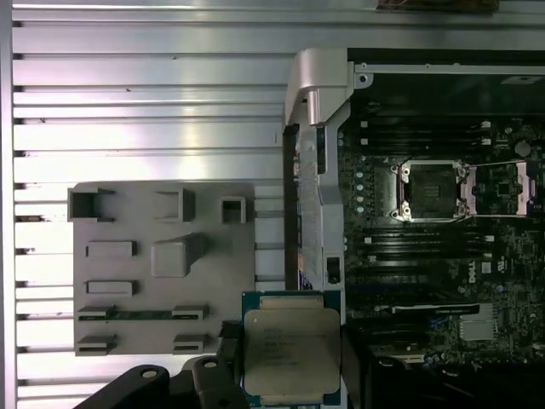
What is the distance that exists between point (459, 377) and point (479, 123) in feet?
1.281

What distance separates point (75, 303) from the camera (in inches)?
15.83

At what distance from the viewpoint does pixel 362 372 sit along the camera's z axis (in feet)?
0.371

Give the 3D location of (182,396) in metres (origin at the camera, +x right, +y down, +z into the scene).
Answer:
(-0.026, 0.055, 0.098)

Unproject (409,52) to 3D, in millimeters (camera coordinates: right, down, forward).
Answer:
(105, -119, 255)

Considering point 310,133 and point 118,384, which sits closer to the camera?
point 118,384

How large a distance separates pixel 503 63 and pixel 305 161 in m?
0.178

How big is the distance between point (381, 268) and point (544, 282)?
21.0 centimetres

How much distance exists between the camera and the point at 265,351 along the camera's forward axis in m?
0.143

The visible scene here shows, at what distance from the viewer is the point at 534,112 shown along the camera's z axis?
0.403 m

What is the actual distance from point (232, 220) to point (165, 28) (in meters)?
0.254

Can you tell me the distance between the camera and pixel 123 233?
0.405 metres

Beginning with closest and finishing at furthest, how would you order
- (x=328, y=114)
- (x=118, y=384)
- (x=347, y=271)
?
(x=118, y=384)
(x=328, y=114)
(x=347, y=271)

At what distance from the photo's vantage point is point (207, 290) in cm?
41.0

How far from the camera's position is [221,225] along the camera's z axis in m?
0.411

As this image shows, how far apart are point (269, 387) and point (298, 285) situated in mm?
262

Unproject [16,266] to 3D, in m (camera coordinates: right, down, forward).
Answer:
(-0.312, 0.070, 0.406)

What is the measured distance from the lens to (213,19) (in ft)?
1.373

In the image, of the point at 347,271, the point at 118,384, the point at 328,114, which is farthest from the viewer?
the point at 347,271

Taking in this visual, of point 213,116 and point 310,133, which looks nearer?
point 310,133

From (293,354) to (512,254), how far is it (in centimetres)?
39.6

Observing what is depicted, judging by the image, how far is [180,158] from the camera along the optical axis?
0.414 meters

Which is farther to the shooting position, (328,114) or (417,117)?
(417,117)
